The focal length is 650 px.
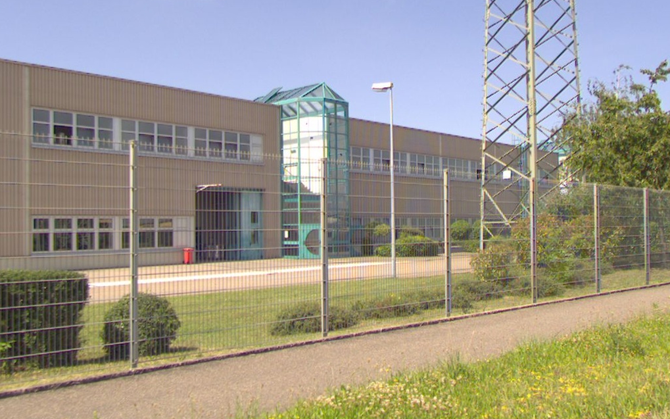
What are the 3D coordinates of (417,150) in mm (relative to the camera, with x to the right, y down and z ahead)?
(7083, -4894, 57087)

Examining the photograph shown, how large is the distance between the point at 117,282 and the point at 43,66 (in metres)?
12.6

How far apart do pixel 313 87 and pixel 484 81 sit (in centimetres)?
1797

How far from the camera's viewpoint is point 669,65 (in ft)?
71.6

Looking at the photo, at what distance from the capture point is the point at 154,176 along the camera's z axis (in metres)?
37.5

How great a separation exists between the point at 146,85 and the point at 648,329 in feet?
112

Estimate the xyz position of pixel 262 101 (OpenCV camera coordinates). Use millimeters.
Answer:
(-4954, -7016, 43910)

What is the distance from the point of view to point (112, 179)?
35642 mm

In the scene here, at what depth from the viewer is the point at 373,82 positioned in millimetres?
26775

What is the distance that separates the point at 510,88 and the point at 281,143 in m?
20.5

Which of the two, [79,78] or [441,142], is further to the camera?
[441,142]

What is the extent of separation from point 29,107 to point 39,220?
7.33 metres

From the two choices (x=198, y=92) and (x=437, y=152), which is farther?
(x=437, y=152)

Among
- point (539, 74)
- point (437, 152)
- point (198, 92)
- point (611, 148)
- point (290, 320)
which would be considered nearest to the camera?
point (290, 320)

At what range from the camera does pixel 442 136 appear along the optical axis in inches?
2362

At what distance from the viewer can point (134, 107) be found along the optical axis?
36.7m

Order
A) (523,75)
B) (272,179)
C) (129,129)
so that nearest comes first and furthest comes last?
(523,75)
(129,129)
(272,179)

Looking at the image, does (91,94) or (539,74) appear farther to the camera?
(91,94)

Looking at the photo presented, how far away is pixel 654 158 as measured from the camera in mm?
21690

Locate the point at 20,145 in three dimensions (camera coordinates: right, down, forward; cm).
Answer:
(-1580, -312, 3196)

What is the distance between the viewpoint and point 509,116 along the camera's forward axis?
2981 centimetres

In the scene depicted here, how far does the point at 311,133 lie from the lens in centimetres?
4984

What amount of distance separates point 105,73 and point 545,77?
2294cm
